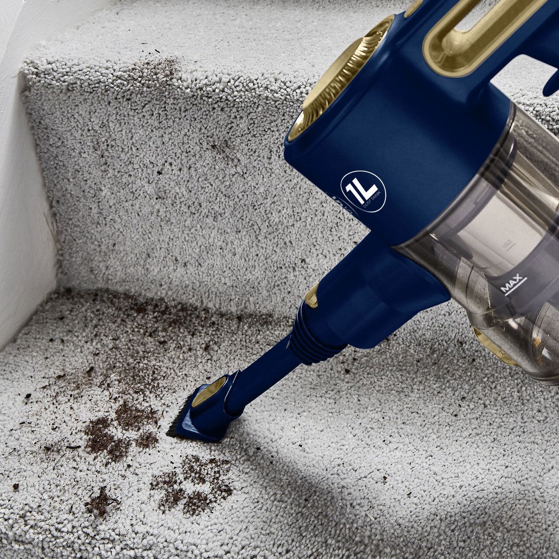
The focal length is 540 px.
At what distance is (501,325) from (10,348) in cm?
63

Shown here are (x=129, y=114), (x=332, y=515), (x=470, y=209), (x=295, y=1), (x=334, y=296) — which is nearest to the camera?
(x=470, y=209)

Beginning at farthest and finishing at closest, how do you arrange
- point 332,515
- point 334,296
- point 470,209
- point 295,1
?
point 295,1 > point 332,515 > point 334,296 > point 470,209

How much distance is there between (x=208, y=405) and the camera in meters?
0.62

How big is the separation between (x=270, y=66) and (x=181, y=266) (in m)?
0.30

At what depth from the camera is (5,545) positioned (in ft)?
1.84

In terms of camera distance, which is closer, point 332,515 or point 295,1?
point 332,515

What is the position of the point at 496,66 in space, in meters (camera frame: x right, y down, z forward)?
(0.13, -0.13, 0.32)

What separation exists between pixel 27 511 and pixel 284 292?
413 millimetres

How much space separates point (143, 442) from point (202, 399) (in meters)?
0.09

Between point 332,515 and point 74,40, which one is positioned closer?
point 332,515

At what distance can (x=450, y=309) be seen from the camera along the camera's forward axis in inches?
28.7

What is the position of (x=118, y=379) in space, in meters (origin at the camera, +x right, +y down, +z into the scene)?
(-0.21, 0.13, 0.71)

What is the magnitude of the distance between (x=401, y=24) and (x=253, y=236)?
0.45m

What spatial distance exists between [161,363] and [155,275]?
5.5 inches

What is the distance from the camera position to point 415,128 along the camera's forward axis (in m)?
0.33

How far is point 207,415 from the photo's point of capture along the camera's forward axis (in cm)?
62

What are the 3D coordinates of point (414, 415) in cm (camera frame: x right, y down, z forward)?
(17, 17, 67)

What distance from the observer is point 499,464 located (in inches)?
24.0

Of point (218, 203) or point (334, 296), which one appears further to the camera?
point (218, 203)

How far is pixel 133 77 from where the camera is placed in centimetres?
65

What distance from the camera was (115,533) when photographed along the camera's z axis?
547mm

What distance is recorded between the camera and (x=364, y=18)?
30.3 inches
